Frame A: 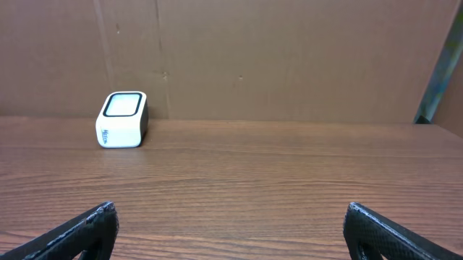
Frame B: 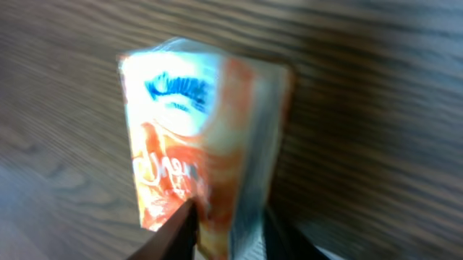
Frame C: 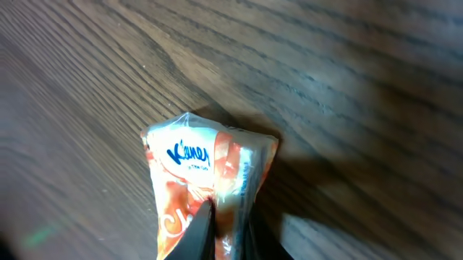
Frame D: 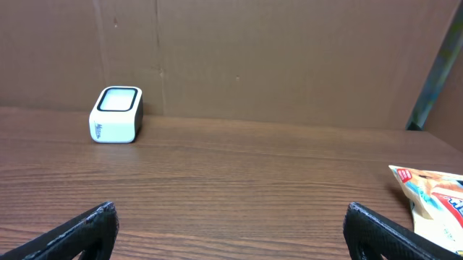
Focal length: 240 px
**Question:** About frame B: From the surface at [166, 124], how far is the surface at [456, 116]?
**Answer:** Roughly 0.083 metres

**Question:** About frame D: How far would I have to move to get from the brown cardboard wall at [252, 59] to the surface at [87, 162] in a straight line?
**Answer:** Roughly 0.422 metres

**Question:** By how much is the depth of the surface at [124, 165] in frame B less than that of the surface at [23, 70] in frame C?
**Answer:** 0.047 metres

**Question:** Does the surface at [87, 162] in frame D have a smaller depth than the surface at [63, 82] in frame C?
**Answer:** No

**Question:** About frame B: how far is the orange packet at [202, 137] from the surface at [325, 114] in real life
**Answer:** Roughly 0.042 metres

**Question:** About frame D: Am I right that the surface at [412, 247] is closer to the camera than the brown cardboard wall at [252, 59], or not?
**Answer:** Yes

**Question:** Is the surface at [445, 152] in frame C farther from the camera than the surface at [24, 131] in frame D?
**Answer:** No

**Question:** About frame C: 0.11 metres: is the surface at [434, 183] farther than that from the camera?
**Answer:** No

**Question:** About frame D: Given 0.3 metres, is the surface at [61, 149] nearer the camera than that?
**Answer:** No

